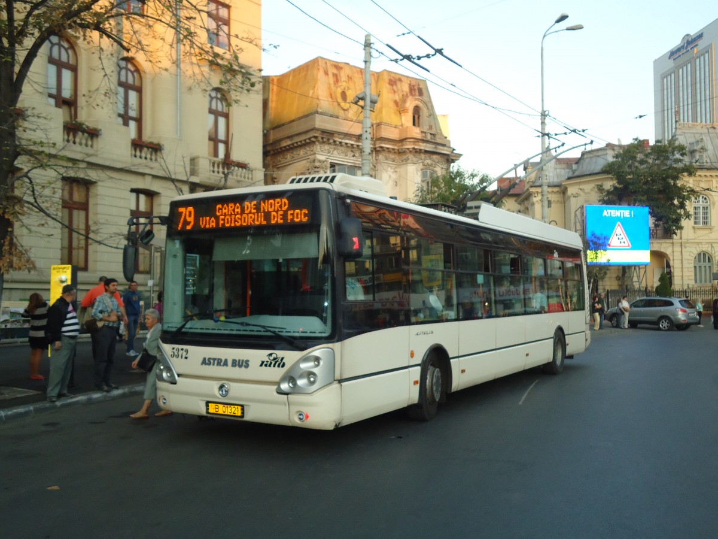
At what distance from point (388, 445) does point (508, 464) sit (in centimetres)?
144

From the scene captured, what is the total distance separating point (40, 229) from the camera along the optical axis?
2195 cm

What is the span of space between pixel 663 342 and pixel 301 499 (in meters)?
21.9

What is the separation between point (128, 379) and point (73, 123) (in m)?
5.70

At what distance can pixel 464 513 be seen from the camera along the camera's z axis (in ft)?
17.3

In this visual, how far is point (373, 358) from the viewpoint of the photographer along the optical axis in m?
7.59

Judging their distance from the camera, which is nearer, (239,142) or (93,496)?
(93,496)

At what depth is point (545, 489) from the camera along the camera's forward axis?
19.4ft

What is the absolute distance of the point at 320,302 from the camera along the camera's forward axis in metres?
7.04

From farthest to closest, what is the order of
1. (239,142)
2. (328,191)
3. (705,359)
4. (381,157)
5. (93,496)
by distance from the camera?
1. (381,157)
2. (239,142)
3. (705,359)
4. (328,191)
5. (93,496)

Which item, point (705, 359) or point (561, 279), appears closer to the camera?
point (561, 279)

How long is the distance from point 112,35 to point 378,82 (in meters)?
33.4

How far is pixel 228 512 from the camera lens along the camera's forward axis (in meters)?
5.26

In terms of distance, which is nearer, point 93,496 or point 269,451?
point 93,496

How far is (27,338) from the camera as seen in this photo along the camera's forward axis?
794 inches

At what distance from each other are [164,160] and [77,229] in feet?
12.4

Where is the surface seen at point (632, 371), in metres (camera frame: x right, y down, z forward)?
(5.97, 2.21, 15.04)

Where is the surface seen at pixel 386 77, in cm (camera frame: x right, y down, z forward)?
(173, -1220, 4388)

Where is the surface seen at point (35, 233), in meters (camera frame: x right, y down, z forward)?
(-9.75, -1.07, 20.75)

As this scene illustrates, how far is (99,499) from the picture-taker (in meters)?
5.66

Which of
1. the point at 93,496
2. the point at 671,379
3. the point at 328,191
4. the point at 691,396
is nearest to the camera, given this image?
the point at 93,496

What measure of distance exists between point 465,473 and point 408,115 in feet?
128

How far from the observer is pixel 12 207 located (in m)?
10.7
